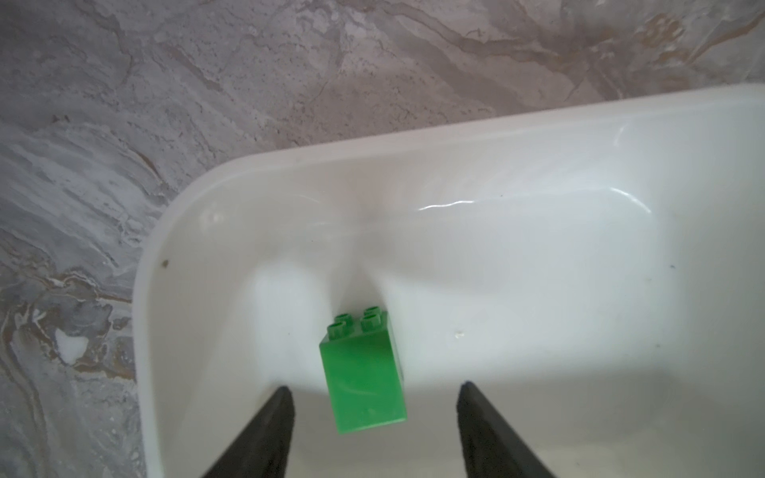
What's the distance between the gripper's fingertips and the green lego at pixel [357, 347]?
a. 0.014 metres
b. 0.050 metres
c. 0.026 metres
c
